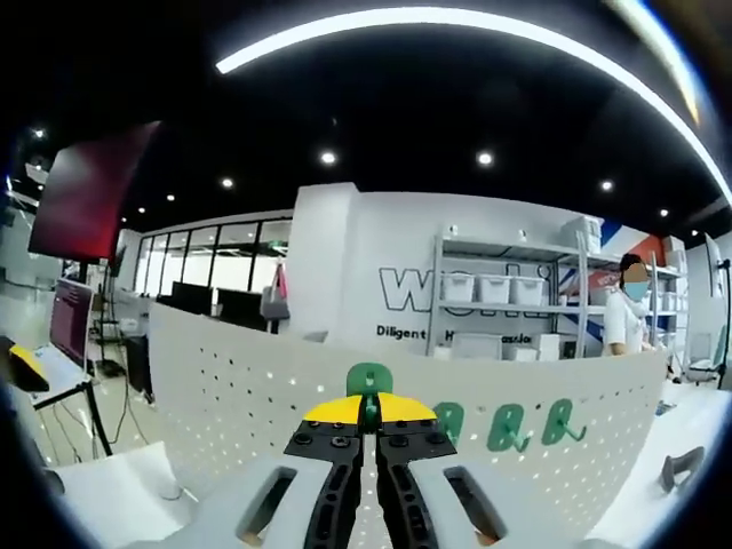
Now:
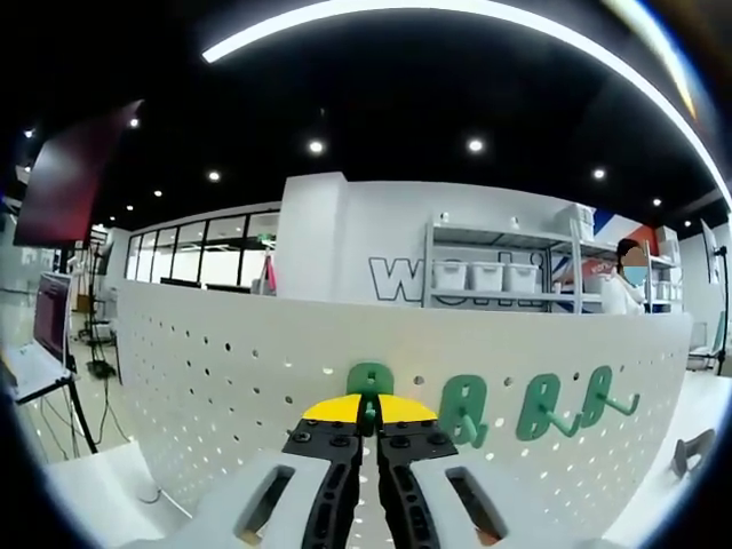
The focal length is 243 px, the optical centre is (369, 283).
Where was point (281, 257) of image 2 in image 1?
[293, 266]
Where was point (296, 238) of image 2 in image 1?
[308, 247]
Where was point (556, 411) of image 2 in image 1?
[520, 431]
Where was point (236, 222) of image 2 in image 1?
[248, 228]
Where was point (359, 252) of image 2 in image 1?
[370, 262]
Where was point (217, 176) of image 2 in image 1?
[231, 183]
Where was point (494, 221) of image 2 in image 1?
[502, 233]
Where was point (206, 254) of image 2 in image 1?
[217, 258]
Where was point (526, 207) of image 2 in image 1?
[534, 219]
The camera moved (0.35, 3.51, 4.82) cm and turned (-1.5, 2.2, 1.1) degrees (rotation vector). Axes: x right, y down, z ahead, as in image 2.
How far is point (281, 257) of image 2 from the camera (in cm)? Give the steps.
Match in image 1: (293, 266)
Lens distortion: small
Without the rotation = (293, 266) rotated by (1.5, -2.2, -1.1) degrees = (282, 261)
Shift in y = 261 - 257 = 4 px, too small to triangulate
Depth ~ 253.9 cm
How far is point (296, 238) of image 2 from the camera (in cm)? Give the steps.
Match in image 1: (308, 247)
Lens distortion: small
Without the rotation = (308, 247) rotated by (1.5, -2.2, -1.1) degrees = (297, 241)
Shift in y = 241 - 238 = 3 px, too small to triangulate
Depth ~ 253.3 cm
